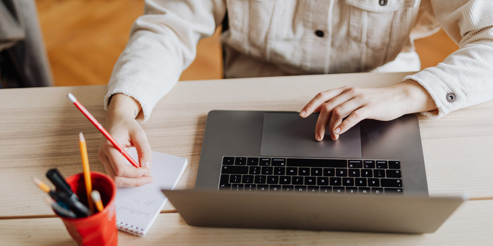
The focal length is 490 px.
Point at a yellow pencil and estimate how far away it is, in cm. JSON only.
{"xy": [86, 169], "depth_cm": 61.4}
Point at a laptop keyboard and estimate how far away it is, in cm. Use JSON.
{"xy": [310, 175], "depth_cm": 74.4}
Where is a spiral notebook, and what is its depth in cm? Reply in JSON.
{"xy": [147, 195], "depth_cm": 75.5}
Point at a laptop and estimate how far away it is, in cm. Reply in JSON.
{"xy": [312, 211], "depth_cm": 64.0}
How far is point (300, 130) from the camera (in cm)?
83.1
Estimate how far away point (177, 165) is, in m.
0.801
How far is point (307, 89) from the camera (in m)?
0.925
